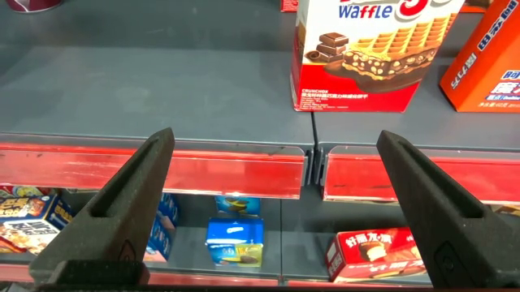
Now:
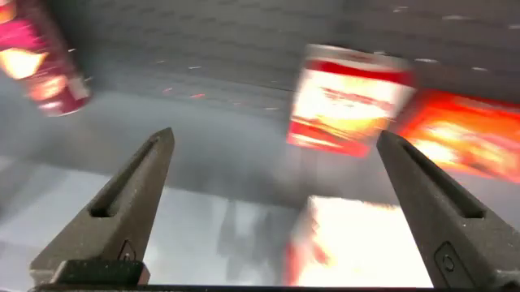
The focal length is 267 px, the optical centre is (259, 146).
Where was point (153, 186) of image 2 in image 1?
on the gripper
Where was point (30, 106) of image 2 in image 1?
out of view
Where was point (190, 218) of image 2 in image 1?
[177, 57]
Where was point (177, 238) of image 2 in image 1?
[164, 72]
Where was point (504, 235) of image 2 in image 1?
on the gripper
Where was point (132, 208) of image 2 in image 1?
on the gripper
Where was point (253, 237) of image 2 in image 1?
[251, 63]
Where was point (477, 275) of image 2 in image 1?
on the gripper
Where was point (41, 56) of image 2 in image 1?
out of view
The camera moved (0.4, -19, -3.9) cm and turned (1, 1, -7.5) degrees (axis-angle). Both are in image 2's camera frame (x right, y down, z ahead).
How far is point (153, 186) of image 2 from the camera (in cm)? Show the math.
Same point in image 1: it moves with the camera, so can't triangulate
Depth by eye: about 9.9 cm
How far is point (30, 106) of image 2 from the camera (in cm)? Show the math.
Same point in image 1: out of view, so can't triangulate
Depth by eye: about 41.3 cm
